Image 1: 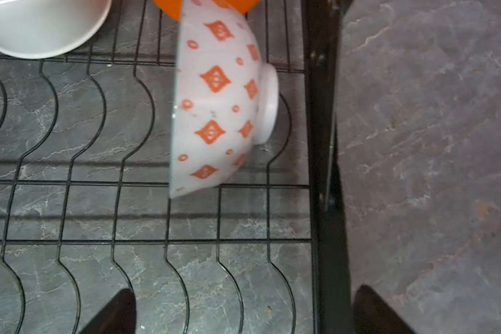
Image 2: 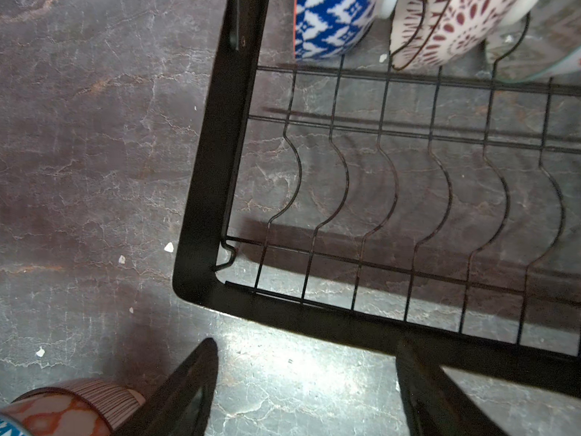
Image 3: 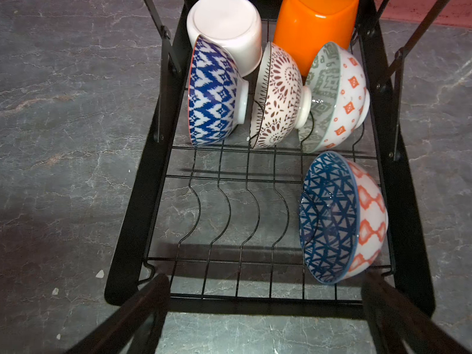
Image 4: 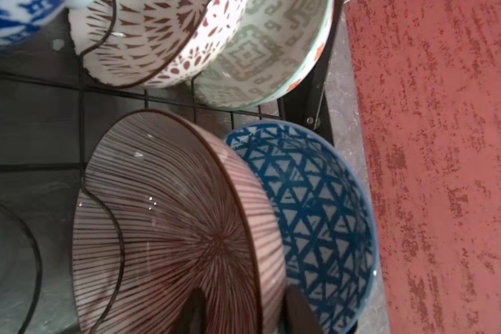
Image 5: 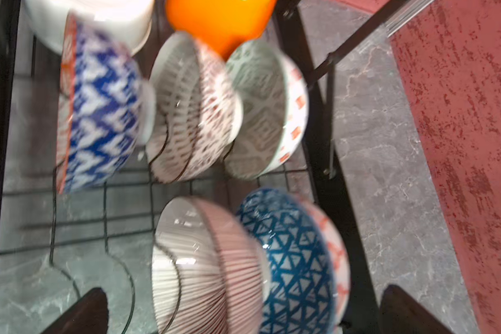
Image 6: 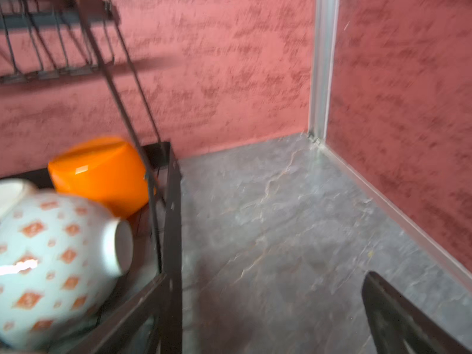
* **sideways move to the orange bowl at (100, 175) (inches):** left 7.7
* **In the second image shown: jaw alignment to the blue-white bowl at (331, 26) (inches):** right 0.7, up 4.4
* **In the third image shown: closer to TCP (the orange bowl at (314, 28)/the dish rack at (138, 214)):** dish rack
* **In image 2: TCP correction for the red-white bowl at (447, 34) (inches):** right 2.9, up 4.2
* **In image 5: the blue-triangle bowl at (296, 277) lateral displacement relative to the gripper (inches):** right 1.7
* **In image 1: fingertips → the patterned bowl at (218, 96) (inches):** 3.0
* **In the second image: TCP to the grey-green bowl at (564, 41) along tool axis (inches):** 5.0
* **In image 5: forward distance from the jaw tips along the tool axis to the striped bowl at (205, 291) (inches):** 3.6
